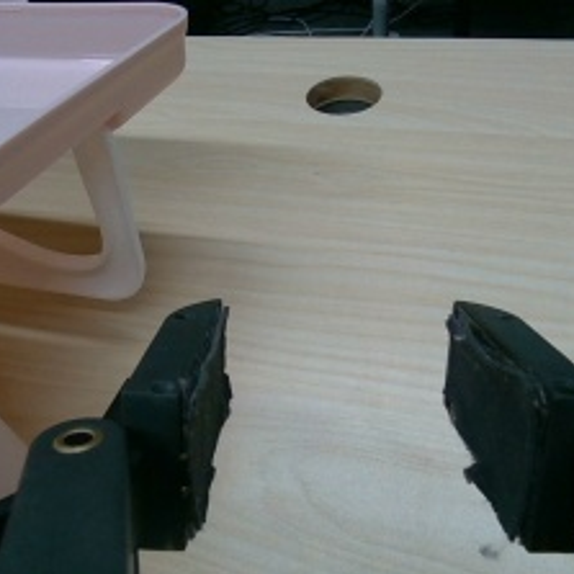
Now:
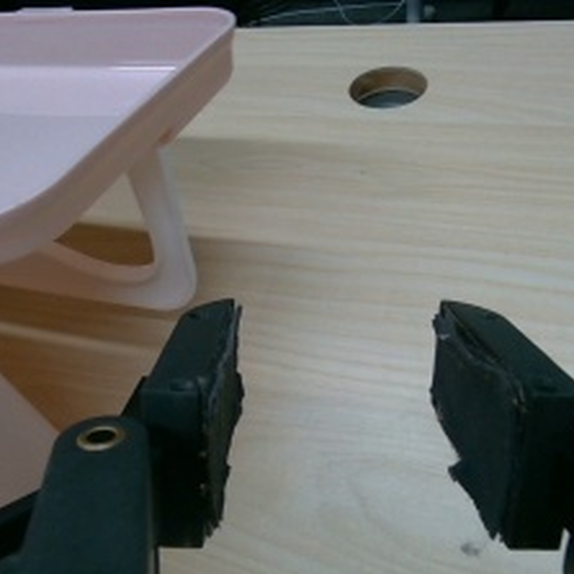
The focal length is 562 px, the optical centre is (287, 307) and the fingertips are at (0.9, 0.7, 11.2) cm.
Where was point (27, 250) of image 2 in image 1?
out of view
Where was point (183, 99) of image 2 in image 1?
[132, 85]
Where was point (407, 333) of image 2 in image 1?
[355, 325]
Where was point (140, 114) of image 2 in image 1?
[86, 94]
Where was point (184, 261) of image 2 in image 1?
[132, 250]
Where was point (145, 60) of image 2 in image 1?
[97, 53]
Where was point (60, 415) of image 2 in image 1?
[7, 406]
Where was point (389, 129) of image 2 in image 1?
[344, 134]
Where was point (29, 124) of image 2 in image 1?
out of view
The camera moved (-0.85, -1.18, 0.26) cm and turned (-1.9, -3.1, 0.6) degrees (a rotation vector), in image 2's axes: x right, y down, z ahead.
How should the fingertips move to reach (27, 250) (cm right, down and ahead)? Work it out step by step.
In image 1: out of view, so can't triangulate
Depth by eye ≈ 15.9 cm
Right of the camera = (x - centre x) × depth / focal length = (27 - 287) × 15.9 / 562 = -7.4 cm
Down from the camera = (y - centre y) × depth / focal length = (250 - 307) × 15.9 / 562 = -1.6 cm
From the fingertips = (right, down, depth) - fingertips = (-7.4, -1.6, 15.9) - (0.9, 0.7, 11.2) = (-8.3, -2.3, 4.7) cm
Between the fingers? no
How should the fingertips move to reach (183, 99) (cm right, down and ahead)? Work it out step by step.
In image 1: (132, 85)
Lens distortion: small
With the camera's turn undone = (132, 85) rotated by (1.9, 3.1, -0.6) degrees = (160, 68)
Disparity in y = 68 - 99 = -31 px
Pixels from centre = 68 - 307 = -239 px
Depth = (focal length × move down - pixels from centre × move ahead) / disparity = (562 × (-1.18) - (-239) × 0.26) / (-31) = (-663.16 - (-62.14)) / (-31) = -601.02 / (-31) = 19.4 cm
Right of the camera = (x - centre x) × depth / focal length = (183 - 287) × 19.4 / 562 = -3.6 cm
Down from the camera = (y - centre y) × depth / focal length = (99 - 307) × 19.4 / 562 = -7.2 cm
From the fingertips = (right, down, depth) - fingertips = (-3.6, -7.2, 19.4) - (0.9, 0.7, 11.2) = (-4.5, -7.9, 8.2) cm
Between the fingers? no
